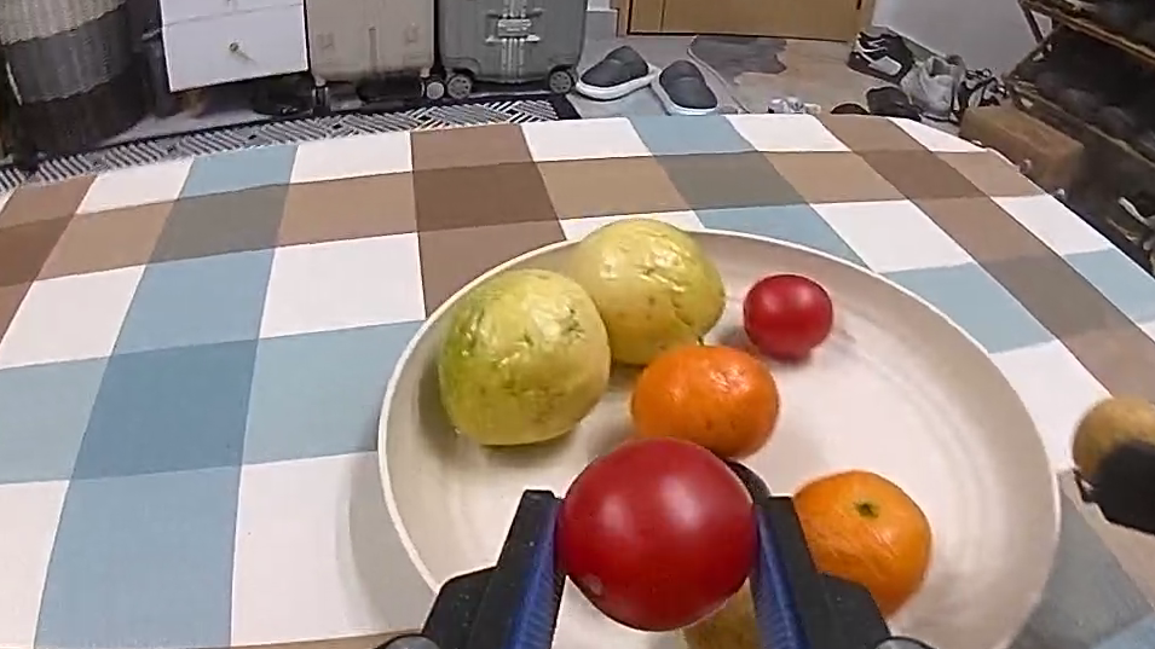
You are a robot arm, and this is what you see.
(1) What would you say the width of the red tomato @ (653, 527) is?
A) 1.2 inches
B) 2.3 inches
Solution: A)
(2) Measure the straight-line distance from the round plate @ (902, 397) to the red tomato @ (653, 527).
A) 6.8 inches
B) 4.6 inches
Solution: A)
(3) How far away from the viewer does the round plate sit?
A) 6.6 inches
B) 10.0 inches
Solution: B)
(4) Where along the depth axis is the red tomato @ (653, 527), counting from the camera?
A) 12.7 inches
B) 7.2 inches
C) 2.3 inches
D) 4.1 inches
Solution: D)
